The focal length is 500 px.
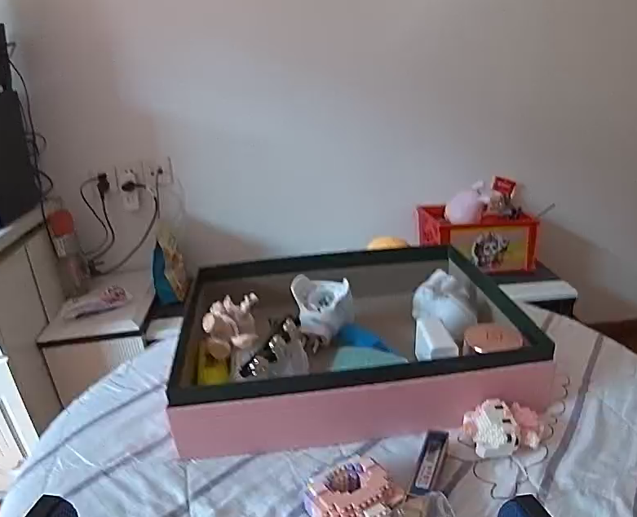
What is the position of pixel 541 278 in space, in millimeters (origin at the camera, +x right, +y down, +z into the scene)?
(647, 36, 1366)

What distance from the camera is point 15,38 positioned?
122.6 cm

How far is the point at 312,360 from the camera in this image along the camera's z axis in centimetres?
42.4

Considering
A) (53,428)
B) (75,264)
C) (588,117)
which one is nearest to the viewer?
(53,428)

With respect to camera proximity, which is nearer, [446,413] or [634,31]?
[446,413]

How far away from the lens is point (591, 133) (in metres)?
1.530

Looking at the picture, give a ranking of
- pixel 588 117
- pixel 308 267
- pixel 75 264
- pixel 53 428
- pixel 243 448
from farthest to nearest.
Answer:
pixel 588 117 → pixel 75 264 → pixel 308 267 → pixel 53 428 → pixel 243 448

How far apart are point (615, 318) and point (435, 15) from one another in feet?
4.327

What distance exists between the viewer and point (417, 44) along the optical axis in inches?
54.90

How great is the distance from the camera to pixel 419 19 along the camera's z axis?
137.2cm

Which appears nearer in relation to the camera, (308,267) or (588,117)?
(308,267)

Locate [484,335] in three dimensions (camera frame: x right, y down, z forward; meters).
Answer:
(0.122, 0.053, 0.352)

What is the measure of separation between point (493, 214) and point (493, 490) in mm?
1271

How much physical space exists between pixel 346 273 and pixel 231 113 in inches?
39.55

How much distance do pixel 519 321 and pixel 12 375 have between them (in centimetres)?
108.8

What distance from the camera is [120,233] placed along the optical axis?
1.440 m

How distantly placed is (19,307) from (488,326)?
1123 mm

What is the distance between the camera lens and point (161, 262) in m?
1.307

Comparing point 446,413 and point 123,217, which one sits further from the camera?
point 123,217

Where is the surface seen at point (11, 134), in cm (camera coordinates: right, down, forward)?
(-81.7, -37.7, 116.6)

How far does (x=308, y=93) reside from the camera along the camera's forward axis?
4.617ft

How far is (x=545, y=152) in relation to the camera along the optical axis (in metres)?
1.535

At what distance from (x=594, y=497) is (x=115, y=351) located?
1140mm
